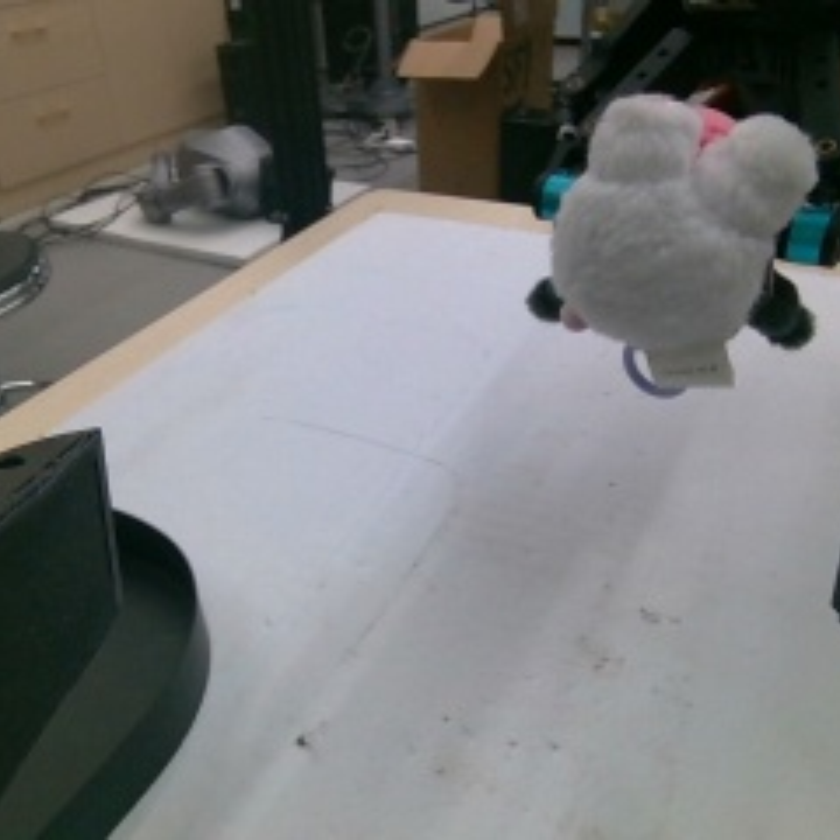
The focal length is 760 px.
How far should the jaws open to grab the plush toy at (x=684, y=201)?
Approximately 4.5 cm.
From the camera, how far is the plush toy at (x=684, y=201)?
That's 15.6 cm.
